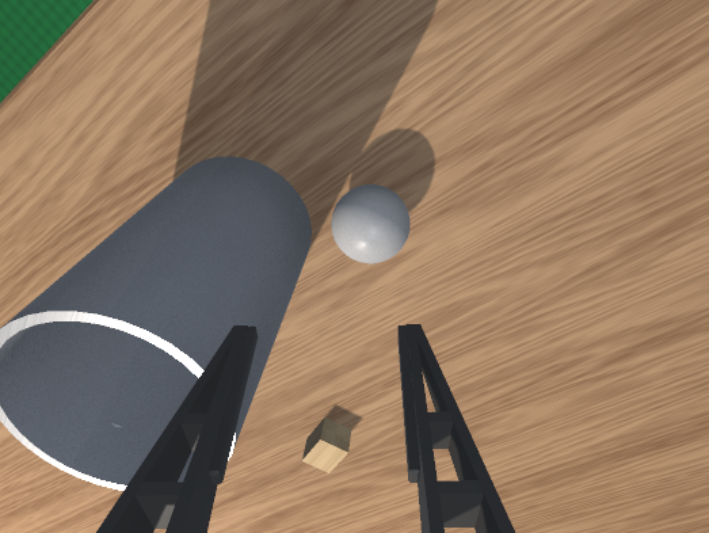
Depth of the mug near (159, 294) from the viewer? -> 125 mm
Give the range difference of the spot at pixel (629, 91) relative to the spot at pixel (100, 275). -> 51 mm
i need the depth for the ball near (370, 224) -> 184 mm
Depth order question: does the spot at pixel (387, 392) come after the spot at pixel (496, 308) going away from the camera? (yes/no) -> Yes
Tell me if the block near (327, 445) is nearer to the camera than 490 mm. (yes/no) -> Yes
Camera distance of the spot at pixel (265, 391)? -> 283 mm
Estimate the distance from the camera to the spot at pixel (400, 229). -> 189 mm
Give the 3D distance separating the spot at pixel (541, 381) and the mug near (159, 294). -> 208 mm
